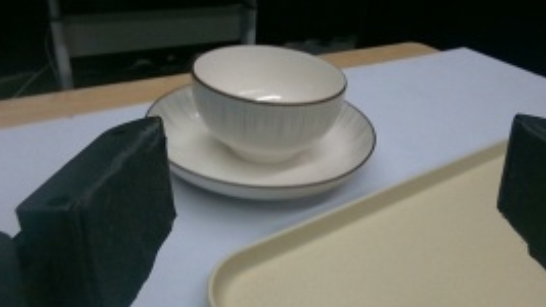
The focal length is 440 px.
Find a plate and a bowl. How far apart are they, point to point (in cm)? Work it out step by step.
Plate: at (205, 162), depth ~ 34.4 cm
Bowl: at (246, 111), depth ~ 29.2 cm
Difference across the image ~ 5.1 cm
Depth difference = 34.4 - 29.2 = 5.2 cm
Total distance = sqrt(difference across the image**2 + depth difference**2) = sqrt(5.1**2 + 5.2**2) = 7.3 cm
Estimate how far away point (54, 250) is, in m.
0.067
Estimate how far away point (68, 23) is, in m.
1.574
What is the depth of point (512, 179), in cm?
10.3
